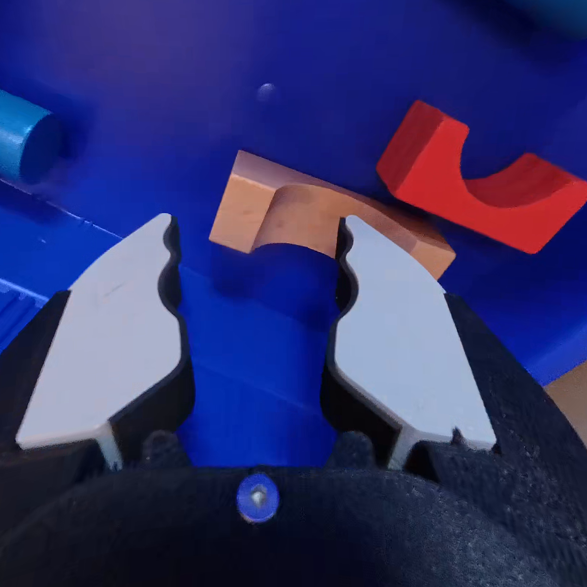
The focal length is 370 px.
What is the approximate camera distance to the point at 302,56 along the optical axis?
126 mm

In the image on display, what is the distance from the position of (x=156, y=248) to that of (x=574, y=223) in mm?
164

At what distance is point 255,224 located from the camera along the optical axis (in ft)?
0.44

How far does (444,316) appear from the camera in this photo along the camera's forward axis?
3.54 inches

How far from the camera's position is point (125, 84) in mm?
128

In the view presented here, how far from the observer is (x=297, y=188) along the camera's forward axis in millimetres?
143

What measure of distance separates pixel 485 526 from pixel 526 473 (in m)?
0.01

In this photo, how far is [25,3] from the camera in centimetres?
11.0

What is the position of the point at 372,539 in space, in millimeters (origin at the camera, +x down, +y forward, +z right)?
(29, 52, 9)

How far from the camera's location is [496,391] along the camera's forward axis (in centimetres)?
7.5

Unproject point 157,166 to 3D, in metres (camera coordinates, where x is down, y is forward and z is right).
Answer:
(-0.056, 0.149, -0.059)

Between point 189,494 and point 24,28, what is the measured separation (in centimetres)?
16.1

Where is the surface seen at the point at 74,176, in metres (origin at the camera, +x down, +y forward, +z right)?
(-0.053, 0.150, -0.098)

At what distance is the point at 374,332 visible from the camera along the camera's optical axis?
0.08 m

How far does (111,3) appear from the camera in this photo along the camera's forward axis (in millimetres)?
112
